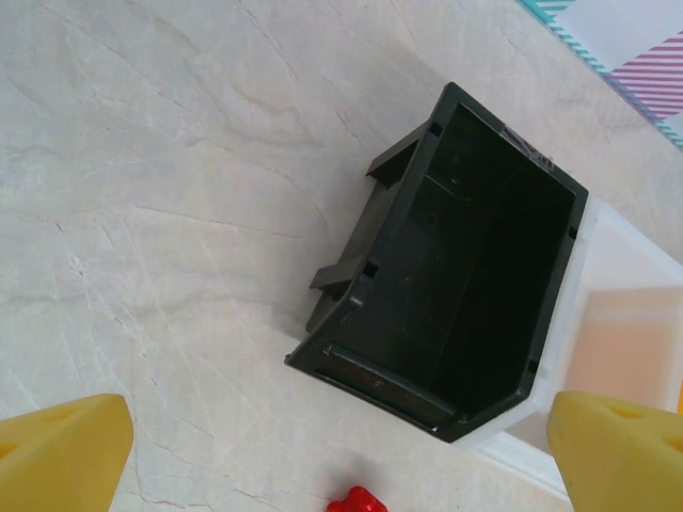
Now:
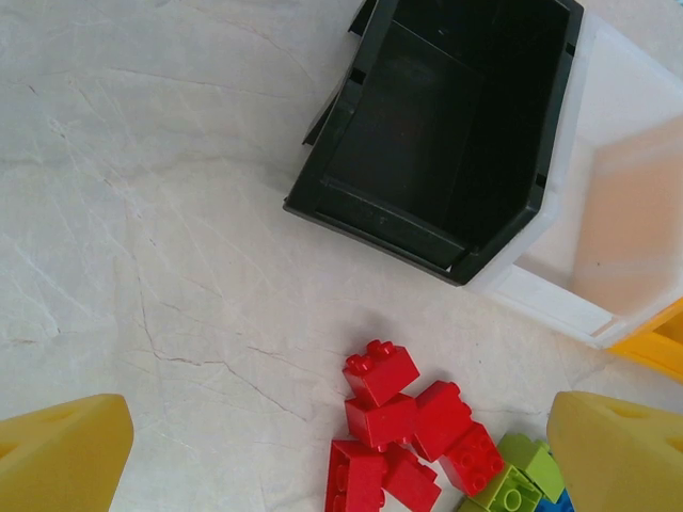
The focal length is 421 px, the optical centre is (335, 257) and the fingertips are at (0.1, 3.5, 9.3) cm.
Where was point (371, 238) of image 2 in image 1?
[366, 397]
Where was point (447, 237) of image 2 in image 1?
[438, 402]
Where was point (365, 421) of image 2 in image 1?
out of view
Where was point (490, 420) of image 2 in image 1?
out of view
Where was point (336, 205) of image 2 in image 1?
[336, 368]
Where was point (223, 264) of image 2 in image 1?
[219, 404]
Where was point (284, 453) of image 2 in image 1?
out of view
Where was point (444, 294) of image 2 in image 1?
[430, 442]
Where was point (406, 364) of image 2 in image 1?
out of view
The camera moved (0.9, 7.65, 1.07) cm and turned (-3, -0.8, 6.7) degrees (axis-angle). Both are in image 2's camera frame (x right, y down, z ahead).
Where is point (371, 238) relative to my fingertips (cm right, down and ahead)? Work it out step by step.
Same point in image 1: (366, 397)
Lens distortion: small
Without the rotation = (366, 397) rotated by (3, 0.8, -6.7) degrees = (386, 368)
Disparity in y = 368 − 238 = 130 px
Pixels from centre = 368 − 257 = 111 px
Depth = (focal length × move down − pixels from centre × move ahead) / disparity = (421 × 7.65 − 111 × 1.07) / 130 = (3220.65 − 118.77) / 130 = 3101.88 / 130 = 23.9 cm
Right of the camera = (x − centre x) × depth / focal length = (371 − 335) × 23.9 / 421 = 2.0 cm
Down from the camera = (y − centre y) × depth / focal length = (238 − 257) × 23.9 / 421 = -1.1 cm
From the fingertips = (right, down, depth) − fingertips = (2.0, -1.1, 23.9) − (0.1, 3.5, 9.3) = (1.9, -4.6, 14.6) cm
Between the fingers? no
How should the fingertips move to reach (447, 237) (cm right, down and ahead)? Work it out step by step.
Same point in image 1: (438, 402)
Lens distortion: small
Without the rotation = (438, 402) rotated by (3, 0.8, -6.7) degrees = (457, 365)
Disparity in y = 365 − 237 = 128 px
Pixels from centre = 365 − 257 = 108 px
Depth = (focal length × move down − pixels from centre × move ahead) / disparity = (421 × 7.65 − 108 × 1.07) / 128 = (3220.65 − 115.56) / 128 = 3105.09 / 128 = 24.3 cm
Right of the camera = (x − centre x) × depth / focal length = (447 − 335) × 24.3 / 421 = 6.5 cm
Down from the camera = (y − centre y) × depth / focal length = (237 − 257) × 24.3 / 421 = -1.2 cm
From the fingertips = (right, down, depth) − fingertips = (6.5, -1.2, 24.3) − (0.1, 3.5, 9.3) = (6.4, -4.7, 15.0) cm
Between the fingers? no
